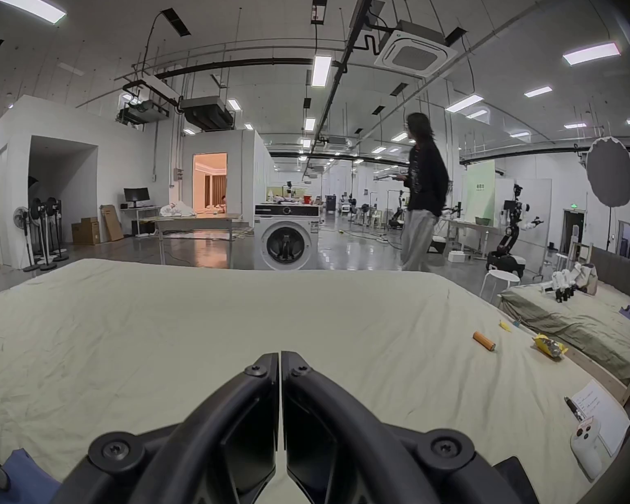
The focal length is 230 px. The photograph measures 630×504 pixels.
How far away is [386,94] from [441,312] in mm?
9257

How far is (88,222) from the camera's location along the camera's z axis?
11.424ft

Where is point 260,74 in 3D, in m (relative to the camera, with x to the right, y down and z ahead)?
(-1.586, -5.907, 6.069)

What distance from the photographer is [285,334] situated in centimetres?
52.9

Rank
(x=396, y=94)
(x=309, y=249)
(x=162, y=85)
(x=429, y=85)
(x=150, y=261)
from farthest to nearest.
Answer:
(x=396, y=94) → (x=429, y=85) → (x=162, y=85) → (x=150, y=261) → (x=309, y=249)

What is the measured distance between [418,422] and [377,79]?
8.728m

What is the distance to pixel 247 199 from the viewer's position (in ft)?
21.970

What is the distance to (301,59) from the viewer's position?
3.530 metres

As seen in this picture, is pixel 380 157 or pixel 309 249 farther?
pixel 380 157

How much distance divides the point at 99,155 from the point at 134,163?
4.442 feet

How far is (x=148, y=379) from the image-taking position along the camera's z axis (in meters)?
0.306

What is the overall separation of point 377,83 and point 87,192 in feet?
30.316

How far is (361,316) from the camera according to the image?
638 mm

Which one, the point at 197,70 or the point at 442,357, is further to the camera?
the point at 197,70

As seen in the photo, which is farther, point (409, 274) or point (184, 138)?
point (184, 138)

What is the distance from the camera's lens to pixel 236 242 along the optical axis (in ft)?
15.720

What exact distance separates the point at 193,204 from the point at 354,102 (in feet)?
23.675

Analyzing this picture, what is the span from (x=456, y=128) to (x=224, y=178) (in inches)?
304.18

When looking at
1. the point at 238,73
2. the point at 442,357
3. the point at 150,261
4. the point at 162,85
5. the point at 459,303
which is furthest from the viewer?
the point at 238,73

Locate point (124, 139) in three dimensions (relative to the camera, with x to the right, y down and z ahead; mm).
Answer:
(-4883, -3055, 4206)

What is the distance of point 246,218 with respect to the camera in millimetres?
6795

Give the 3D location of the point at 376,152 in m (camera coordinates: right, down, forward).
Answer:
(2.333, -3.613, 7.928)

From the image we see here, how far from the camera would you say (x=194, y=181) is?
6491mm
